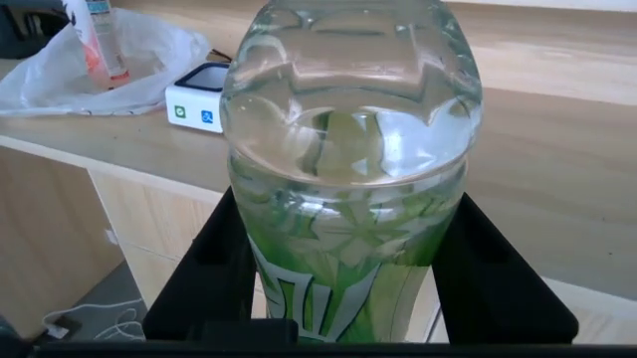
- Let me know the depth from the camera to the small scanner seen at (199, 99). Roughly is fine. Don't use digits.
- four hundred twenty-three millimetres
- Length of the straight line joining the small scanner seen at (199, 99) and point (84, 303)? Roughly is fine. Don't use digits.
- one thousand three hundred twenty-four millimetres
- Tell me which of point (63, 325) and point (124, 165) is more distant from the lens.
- point (63, 325)
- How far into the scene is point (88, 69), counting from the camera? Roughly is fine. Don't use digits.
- five hundred seventy-six millimetres
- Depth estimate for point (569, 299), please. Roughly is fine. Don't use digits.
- two hundred seventy-five millimetres
